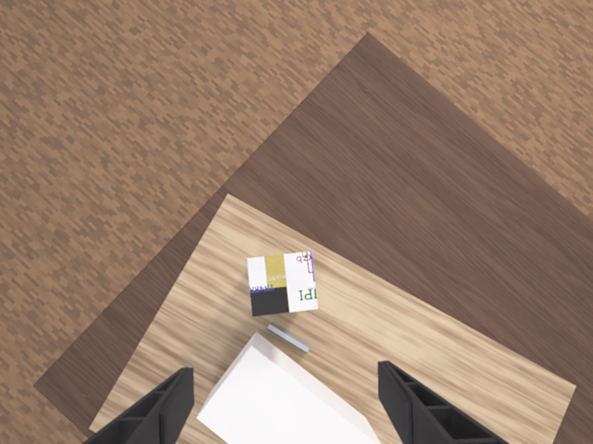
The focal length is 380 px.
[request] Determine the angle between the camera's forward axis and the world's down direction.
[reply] 8°
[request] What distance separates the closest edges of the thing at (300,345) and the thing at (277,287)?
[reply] 0.7 inches
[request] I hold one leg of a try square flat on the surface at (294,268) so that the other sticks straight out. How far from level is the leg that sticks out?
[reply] 90°
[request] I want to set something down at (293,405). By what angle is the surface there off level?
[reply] 0°
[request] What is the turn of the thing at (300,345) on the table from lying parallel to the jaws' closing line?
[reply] 32°
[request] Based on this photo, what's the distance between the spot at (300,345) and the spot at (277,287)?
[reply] 4.5 inches
